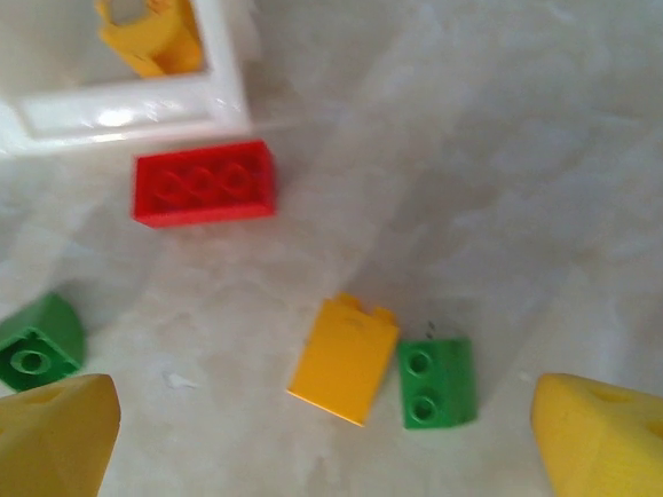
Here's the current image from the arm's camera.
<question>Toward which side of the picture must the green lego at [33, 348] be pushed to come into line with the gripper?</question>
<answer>right</answer>
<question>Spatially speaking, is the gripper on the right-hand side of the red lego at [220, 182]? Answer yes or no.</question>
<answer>yes</answer>
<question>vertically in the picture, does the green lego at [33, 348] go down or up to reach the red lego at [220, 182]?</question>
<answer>up</answer>
